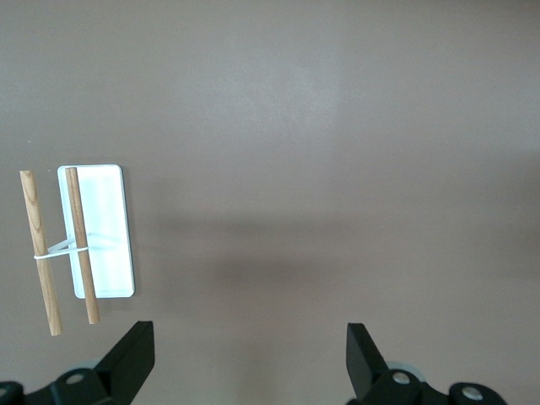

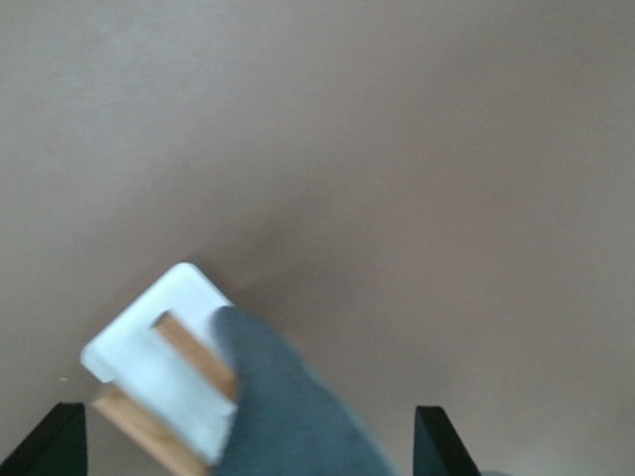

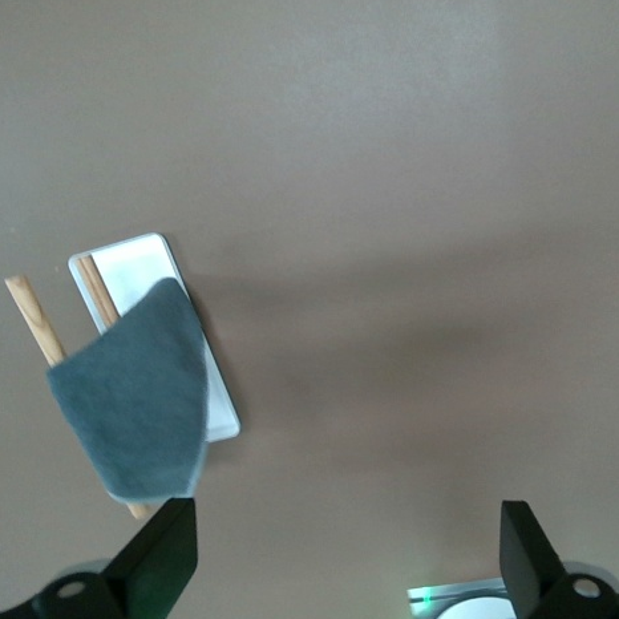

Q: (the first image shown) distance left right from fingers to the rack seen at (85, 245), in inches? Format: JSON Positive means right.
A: {"right_in": -10.6}
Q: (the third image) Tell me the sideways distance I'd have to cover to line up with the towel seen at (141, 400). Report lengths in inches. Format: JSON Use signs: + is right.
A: {"right_in": -8.2}
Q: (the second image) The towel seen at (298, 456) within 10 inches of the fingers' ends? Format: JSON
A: {"value": true}
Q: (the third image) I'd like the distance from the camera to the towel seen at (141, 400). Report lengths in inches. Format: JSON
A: {"value_in": 18.0}
